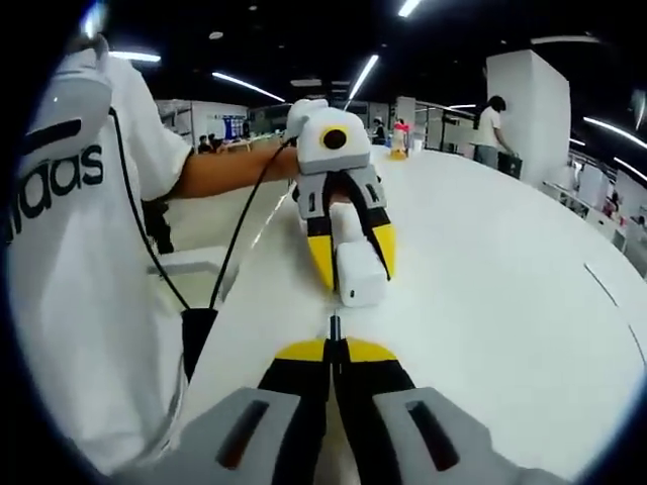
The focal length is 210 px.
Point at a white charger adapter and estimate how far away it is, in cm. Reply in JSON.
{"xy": [360, 270], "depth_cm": 16.8}
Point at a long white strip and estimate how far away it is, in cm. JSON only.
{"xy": [233, 80], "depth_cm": 372.2}
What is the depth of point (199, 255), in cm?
37.4
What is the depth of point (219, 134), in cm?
502.8
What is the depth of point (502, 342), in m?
0.126
